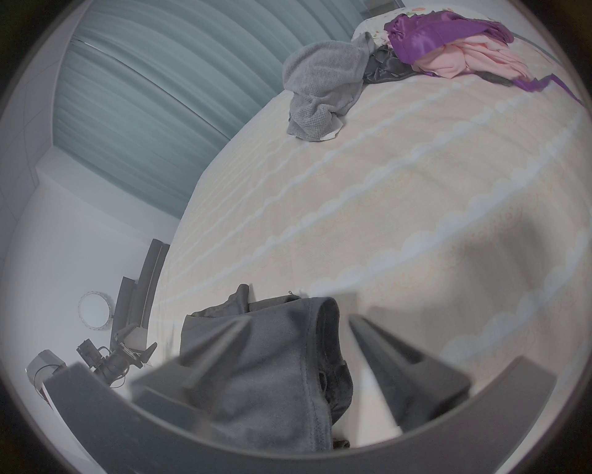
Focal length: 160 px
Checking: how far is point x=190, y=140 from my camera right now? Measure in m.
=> About 1.250 m from the camera.
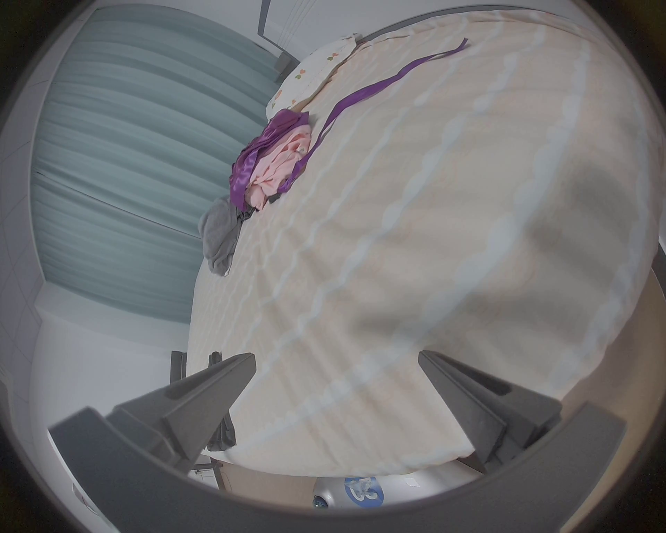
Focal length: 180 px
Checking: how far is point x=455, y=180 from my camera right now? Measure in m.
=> About 0.103 m from the camera.
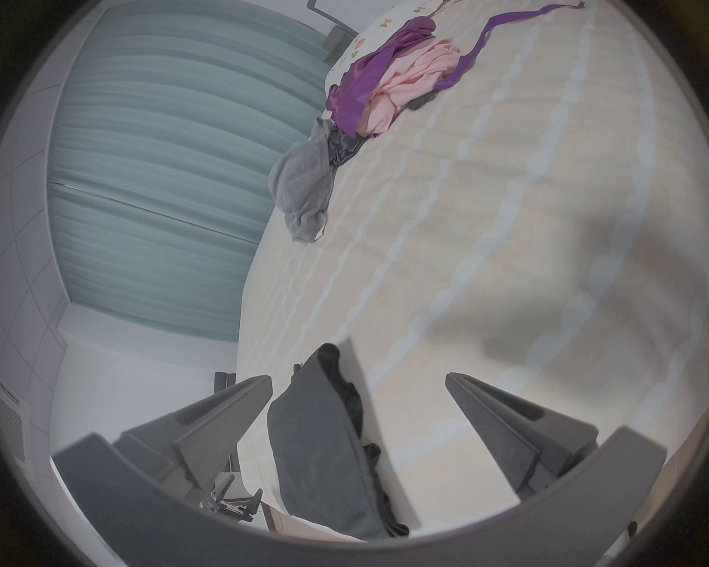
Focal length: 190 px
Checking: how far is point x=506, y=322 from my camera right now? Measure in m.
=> About 0.101 m from the camera.
